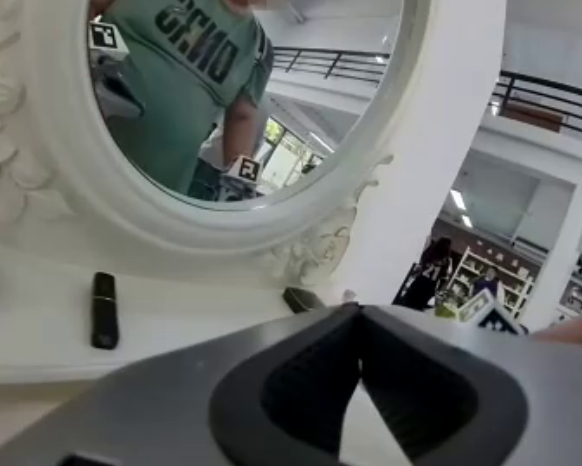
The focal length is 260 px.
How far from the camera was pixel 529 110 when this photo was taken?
7.249 feet

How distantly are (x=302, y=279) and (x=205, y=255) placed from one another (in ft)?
0.717

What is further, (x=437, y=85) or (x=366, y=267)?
(x=366, y=267)

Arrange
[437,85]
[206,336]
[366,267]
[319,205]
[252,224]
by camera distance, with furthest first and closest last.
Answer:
[366,267] > [437,85] > [319,205] > [252,224] > [206,336]

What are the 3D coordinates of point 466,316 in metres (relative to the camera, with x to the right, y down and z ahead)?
(0.227, 0.122, 0.303)

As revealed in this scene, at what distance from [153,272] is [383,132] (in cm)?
42.0

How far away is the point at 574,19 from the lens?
5.280 feet

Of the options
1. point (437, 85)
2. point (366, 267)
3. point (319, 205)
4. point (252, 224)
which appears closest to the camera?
point (252, 224)

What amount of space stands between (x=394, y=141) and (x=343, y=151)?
0.117 meters

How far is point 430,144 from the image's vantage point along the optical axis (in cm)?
61.7

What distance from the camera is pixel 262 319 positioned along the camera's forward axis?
1.246ft

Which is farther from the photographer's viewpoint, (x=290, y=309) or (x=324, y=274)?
(x=324, y=274)

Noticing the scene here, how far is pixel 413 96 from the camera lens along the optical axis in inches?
17.12

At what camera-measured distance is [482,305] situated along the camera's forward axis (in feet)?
0.938

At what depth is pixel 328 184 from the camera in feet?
1.378

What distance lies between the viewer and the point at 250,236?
0.355 metres

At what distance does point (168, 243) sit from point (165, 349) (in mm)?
106

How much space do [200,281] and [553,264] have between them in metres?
3.101

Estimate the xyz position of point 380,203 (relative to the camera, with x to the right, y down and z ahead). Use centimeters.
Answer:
(19.8, -6.3, 56.0)

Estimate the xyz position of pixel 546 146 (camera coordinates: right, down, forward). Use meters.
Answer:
(2.702, -0.819, 1.857)

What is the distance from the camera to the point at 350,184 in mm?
444

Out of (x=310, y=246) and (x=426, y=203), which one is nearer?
(x=310, y=246)

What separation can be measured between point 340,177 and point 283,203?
10.9cm
